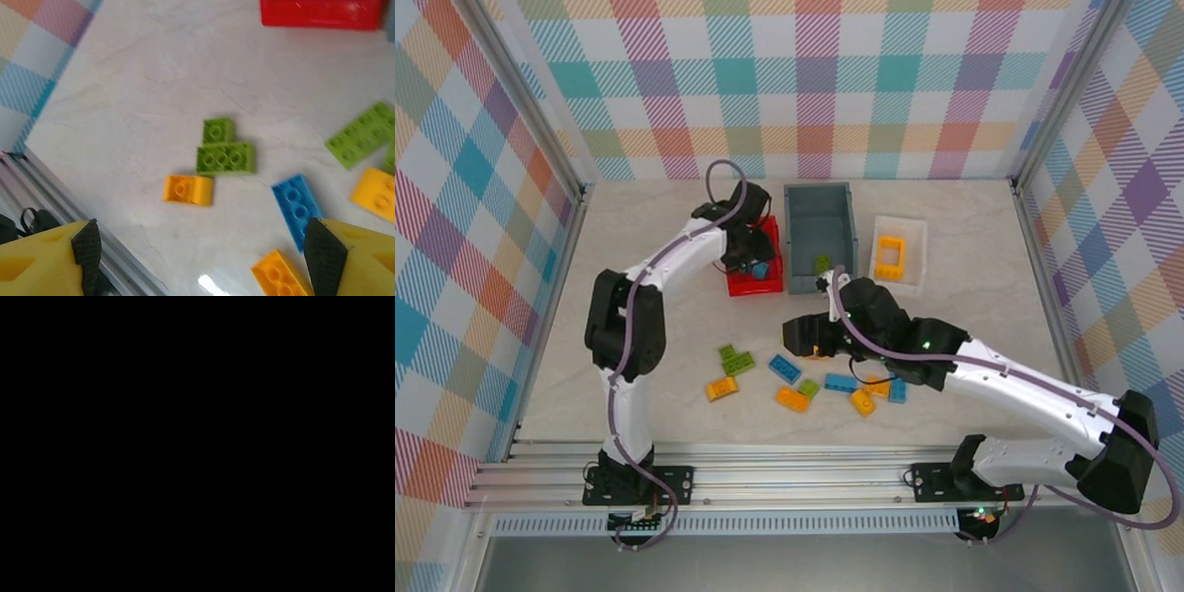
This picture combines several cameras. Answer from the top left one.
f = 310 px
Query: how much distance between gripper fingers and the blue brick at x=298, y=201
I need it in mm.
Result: The gap from the gripper tips to the blue brick at x=298, y=201 is around 206 mm.
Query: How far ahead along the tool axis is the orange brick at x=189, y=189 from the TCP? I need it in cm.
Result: The along-axis distance from the fingertips to the orange brick at x=189, y=189 works out to 20.4 cm.
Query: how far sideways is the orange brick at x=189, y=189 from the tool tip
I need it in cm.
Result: The side offset from the fingertips to the orange brick at x=189, y=189 works out to 1.1 cm left.
